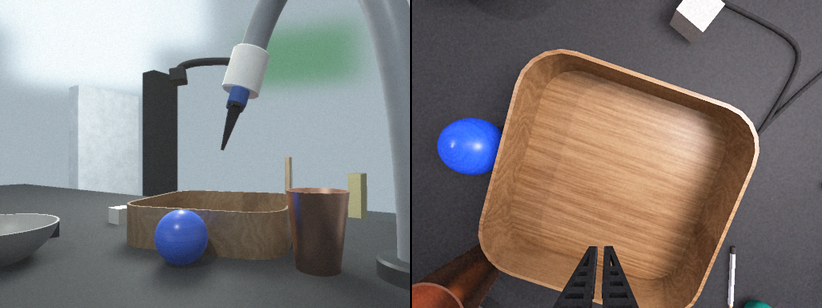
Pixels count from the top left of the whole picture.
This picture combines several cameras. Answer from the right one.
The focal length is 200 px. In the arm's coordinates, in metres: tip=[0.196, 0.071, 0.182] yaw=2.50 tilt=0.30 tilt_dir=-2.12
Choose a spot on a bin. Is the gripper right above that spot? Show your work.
Bin: at (614, 178)
Going straight down, the gripper lands at: (611, 186)
Offset right in the picture ≈ 0.004 m
Offset up in the picture ≈ 0.011 m
Picture right, in the arm's axes = (cos(yaw), sin(yaw)) = (cos(2.50), sin(2.50)) = (-0.801, 0.598)
Picture up, in the arm's axes = (-sin(yaw), cos(yaw)) = (-0.598, -0.801)
Move = offset right × picture right + offset up × picture up = 0.004 × (-0.801, 0.598) + 0.011 × (-0.598, -0.801) = (-0.010, -0.006) m
Goal = tip + move = (0.196, 0.071) + (-0.010, -0.006) = (0.186, 0.065) m
Length of the move = √((-0.010)² + (-0.006)²) = 0.012 m
Lined up (within 0.02 m)? 0.012 < 0.02, so yes
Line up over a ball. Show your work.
Ball: at (470, 146)
Going straight down, the gripper lands at: (611, 186)
Offset right in the picture ≈ -0.144 m
Offset up in the picture ≈ 0.061 m
Picture right, in the arm's axes = (cos(yaw), sin(yaw)) = (cos(2.50), sin(2.50)) = (-0.801, 0.598)
Picture up, in the arm's axes = (-sin(yaw), cos(yaw)) = (-0.598, -0.801)
Move = offset right × picture right + offset up × picture up = -0.144 × (-0.801, 0.598) + 0.061 × (-0.598, -0.801) = (0.079, -0.135) m
Goal = tip + move = (0.196, 0.071) + (0.079, -0.135) = (0.275, -0.064) m
Length of the move = √(0.079² + (-0.135)²) = 0.156 m
Already lined up (within 0.02 m)? 0.156 ≥ 0.02, so no
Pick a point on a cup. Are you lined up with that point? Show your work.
Cup: at (458, 281)
Going straight down, the gripper lands at: (611, 186)
Offset right in the picture ≈ -0.158 m
Offset up in the picture ≈ -0.078 m
Picture right, in the arm's axes = (cos(yaw), sin(yaw)) = (cos(2.50), sin(2.50)) = (-0.801, 0.598)
Picture up, in the arm's axes = (-sin(yaw), cos(yaw)) = (-0.598, -0.801)
Move = offset right × picture right + offset up × picture up = -0.158 × (-0.801, 0.598) + (-0.078) × (-0.598, -0.801) = (0.173, -0.032) m
Goal = tip + move = (0.196, 0.071) + (0.173, -0.032) = (0.369, 0.039) m
Length of the move = √(0.173² + (-0.032)²) = 0.176 m
Lined up (within 0.02 m)? 0.176 ≥ 0.02, so no
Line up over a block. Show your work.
Block: at (694, 17)
Going straight down, the gripper lands at: (611, 186)
Offset right in the picture ≈ 0.095 m
Offset up in the picture ≈ 0.196 m
Picture right, in the arm's axes = (cos(yaw), sin(yaw)) = (cos(2.50), sin(2.50)) = (-0.801, 0.598)
Picture up, in the arm's axes = (-sin(yaw), cos(yaw)) = (-0.598, -0.801)
Move = offset right × picture right + offset up × picture up = 0.095 × (-0.801, 0.598) + 0.196 × (-0.598, -0.801) = (-0.193, -0.100) m
Goal = tip + move = (0.196, 0.071) + (-0.193, -0.100) = (0.003, -0.029) m
Length of the move = √((-0.193)² + (-0.100)²) = 0.217 m
Already lined up (within 0.02 m)? 0.217 ≥ 0.02, so no
